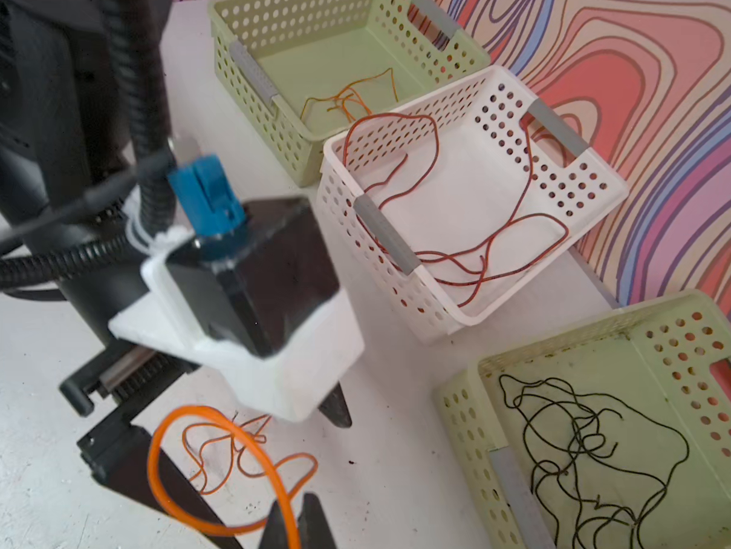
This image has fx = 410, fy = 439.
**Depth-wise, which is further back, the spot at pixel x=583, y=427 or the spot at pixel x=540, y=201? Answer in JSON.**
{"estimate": "spot at pixel x=540, y=201"}

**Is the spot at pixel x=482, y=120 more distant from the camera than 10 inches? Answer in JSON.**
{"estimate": true}

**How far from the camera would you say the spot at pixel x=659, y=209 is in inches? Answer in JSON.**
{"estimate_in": 20.6}

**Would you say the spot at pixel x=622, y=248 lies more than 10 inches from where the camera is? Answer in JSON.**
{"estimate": true}

